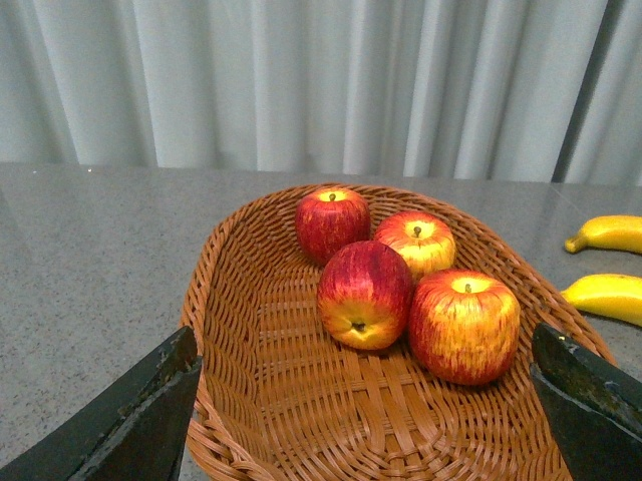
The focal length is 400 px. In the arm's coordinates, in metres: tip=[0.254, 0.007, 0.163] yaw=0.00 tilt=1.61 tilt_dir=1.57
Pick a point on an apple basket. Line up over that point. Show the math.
Apple basket: at (293, 405)
Where the gripper would land: below the image
Gap right in the image ≈ -0.022 m
Gap up in the image ≈ 0.091 m
Image right, in the arm's axes = (cos(yaw), sin(yaw)) = (cos(0.00), sin(0.00)) = (1.000, 0.000)
Image up, in the arm's axes = (-sin(yaw), cos(yaw)) = (0.000, 1.000)
Move = gap right × image right + gap up × image up = -0.022 × (1.000, 0.000) + 0.091 × (0.000, 1.000) = (-0.022, 0.091) m
Target = tip + move = (0.254, 0.007) + (-0.022, 0.091) = (0.232, 0.098) m
Length of the move = √((-0.022)² + 0.091²) = 0.094 m
Already lined up (within 0.02 m)? 0.094 ≥ 0.02, so no
